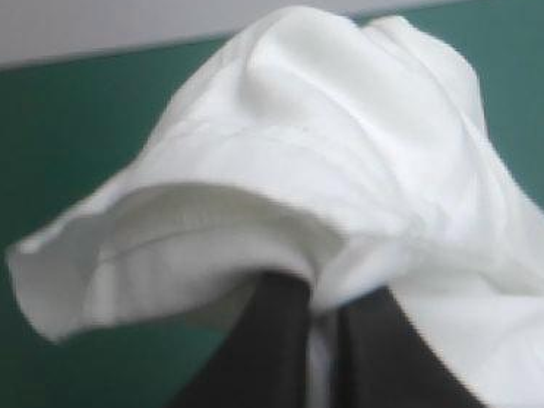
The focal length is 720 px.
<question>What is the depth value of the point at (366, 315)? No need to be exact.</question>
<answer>0.10m from the camera.</answer>
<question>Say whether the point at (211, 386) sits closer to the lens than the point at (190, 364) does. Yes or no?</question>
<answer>Yes.</answer>
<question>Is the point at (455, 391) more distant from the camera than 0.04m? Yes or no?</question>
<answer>Yes.</answer>
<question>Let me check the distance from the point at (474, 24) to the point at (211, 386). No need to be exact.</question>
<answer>Straight line: 0.55m.</answer>
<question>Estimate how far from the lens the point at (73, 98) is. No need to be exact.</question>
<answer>Roughly 0.54m.</answer>
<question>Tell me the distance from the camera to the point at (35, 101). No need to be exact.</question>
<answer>0.54m or so.</answer>
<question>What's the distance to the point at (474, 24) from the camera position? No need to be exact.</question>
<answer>It's roughly 0.57m from the lens.</answer>
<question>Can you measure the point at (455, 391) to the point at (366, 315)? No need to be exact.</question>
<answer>Estimated: 0.02m.</answer>
